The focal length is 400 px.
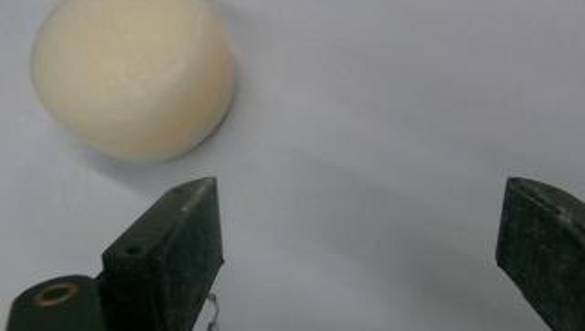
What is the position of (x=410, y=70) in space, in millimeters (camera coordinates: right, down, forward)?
(47, -37, 154)

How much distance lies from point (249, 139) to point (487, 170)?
8.9cm

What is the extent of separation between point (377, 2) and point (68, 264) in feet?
0.529

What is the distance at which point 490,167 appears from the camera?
13.5 cm

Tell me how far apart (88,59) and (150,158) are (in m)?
0.037

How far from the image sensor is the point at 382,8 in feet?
0.548

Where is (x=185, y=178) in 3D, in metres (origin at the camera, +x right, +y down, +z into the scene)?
(-0.041, 0.005, 0.158)

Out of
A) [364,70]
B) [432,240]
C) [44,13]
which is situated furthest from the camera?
[44,13]

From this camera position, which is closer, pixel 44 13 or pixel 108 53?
pixel 108 53

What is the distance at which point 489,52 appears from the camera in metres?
0.150

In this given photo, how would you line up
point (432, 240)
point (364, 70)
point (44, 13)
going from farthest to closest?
point (44, 13) → point (364, 70) → point (432, 240)

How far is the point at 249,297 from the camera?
0.137 metres

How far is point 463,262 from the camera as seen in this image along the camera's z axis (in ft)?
0.415

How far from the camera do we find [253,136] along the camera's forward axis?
0.518 feet

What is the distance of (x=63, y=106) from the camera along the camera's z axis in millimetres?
133

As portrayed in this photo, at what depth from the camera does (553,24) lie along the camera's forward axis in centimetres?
14.9

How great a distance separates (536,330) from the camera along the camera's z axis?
0.379 feet

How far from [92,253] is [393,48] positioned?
0.141 meters

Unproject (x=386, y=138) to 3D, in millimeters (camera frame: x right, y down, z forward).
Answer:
(35, -10, 147)

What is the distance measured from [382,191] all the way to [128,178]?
10.0 centimetres

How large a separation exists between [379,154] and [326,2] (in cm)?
7.4

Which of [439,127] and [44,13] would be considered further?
[44,13]
